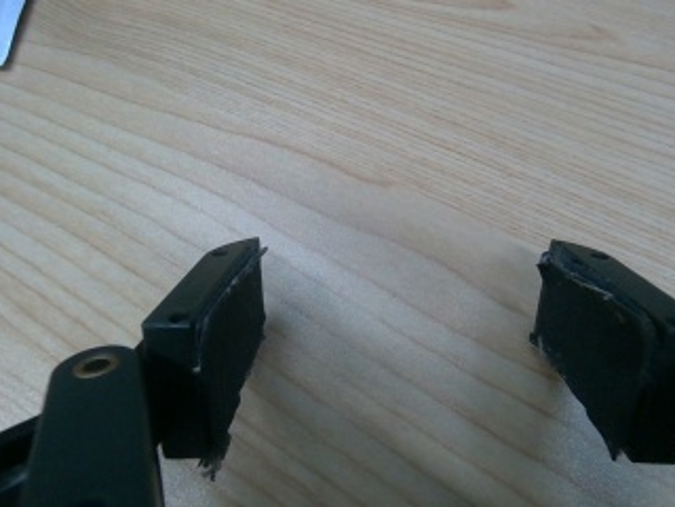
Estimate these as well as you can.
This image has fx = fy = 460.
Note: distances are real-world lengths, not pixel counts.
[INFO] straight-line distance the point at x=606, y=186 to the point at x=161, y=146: 128mm
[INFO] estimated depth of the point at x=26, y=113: 145mm
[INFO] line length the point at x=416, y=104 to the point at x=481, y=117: 20mm
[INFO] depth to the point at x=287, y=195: 127mm
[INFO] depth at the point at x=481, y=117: 138mm
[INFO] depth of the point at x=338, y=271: 115mm
